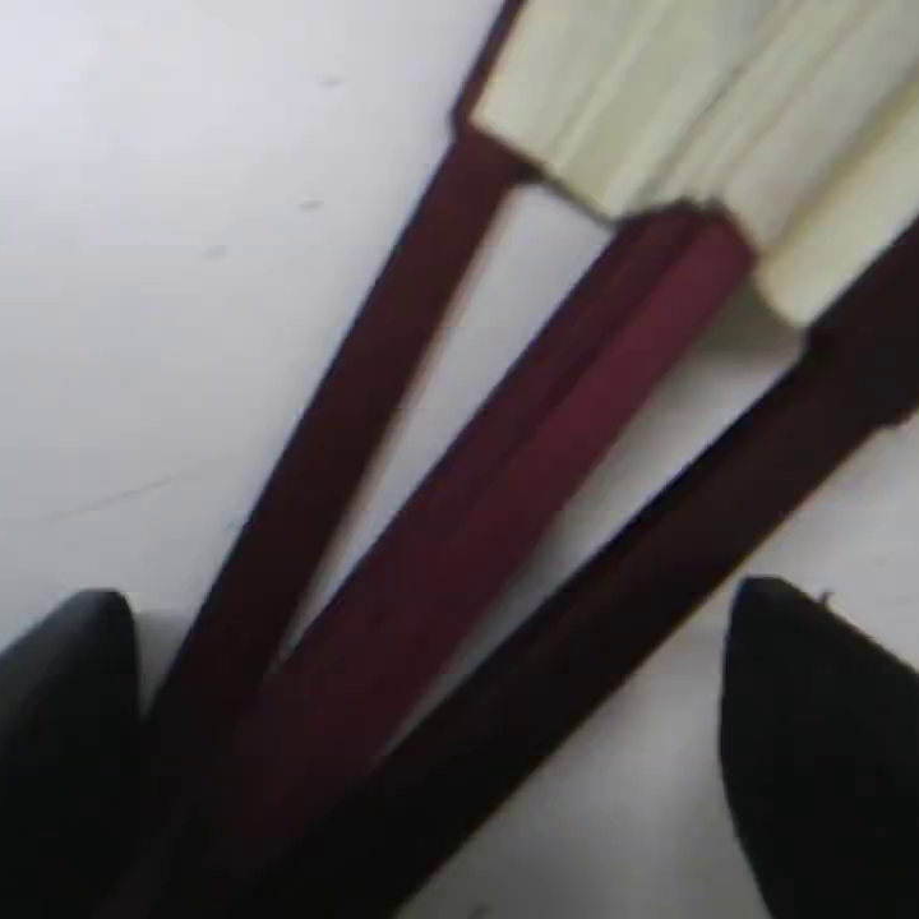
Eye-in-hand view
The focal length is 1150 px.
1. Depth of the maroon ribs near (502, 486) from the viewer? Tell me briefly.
About 13.2 cm.
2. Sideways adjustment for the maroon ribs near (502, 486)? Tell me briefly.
0.9 cm to the right, roughly.
